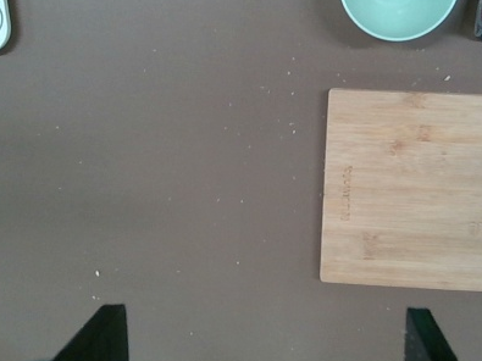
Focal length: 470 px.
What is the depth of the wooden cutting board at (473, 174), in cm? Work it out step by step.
Real span ≈ 23.8 cm
Opposite edges: (468, 291), (477, 95)
Span in the image = sqrt((477 - 468)^2 + (291 - 95)^2) = 196 px
Distance = focal length * real span / span in the image = 470 * 23.8 / 196 = 57.1 cm
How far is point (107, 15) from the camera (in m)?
0.54
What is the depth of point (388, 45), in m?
0.52
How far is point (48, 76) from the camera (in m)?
0.56
